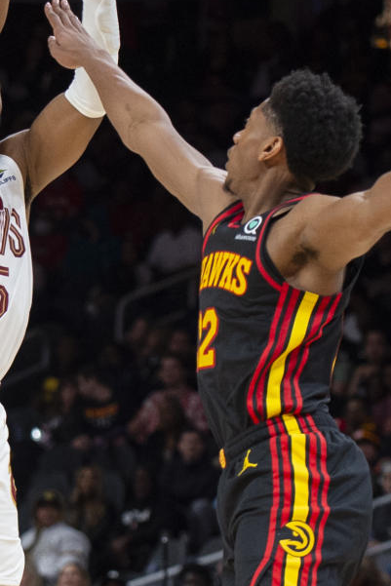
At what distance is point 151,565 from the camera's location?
41.4 ft

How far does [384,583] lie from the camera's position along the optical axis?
417 inches

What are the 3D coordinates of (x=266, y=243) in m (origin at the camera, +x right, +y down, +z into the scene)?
(0.17, -0.12, 4.34)

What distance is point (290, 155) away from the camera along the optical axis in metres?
4.50

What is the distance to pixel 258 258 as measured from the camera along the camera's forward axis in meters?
4.34

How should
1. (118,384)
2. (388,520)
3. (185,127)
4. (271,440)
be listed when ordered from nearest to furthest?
(271,440), (388,520), (118,384), (185,127)

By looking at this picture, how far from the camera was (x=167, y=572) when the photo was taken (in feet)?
38.8

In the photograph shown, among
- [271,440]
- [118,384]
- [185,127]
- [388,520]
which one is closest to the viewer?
[271,440]

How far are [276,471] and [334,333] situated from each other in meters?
0.39

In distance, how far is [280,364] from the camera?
14.2 ft

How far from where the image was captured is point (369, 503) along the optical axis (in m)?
4.37

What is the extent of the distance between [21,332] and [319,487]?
4.13 ft

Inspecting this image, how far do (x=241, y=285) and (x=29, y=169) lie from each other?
1283 millimetres

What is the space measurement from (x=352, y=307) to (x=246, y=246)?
1023 centimetres

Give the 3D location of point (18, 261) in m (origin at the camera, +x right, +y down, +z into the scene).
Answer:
(-0.50, -0.09, 5.13)

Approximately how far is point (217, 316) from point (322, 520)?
57 cm

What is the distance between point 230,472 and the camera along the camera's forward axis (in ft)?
14.4

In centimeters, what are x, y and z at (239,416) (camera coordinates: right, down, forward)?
(11, 30, 438)

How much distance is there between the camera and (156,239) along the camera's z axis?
16.6 m

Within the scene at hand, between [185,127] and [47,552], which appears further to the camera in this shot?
[185,127]

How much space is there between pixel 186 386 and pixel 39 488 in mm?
1513

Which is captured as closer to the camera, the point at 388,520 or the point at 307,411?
the point at 307,411
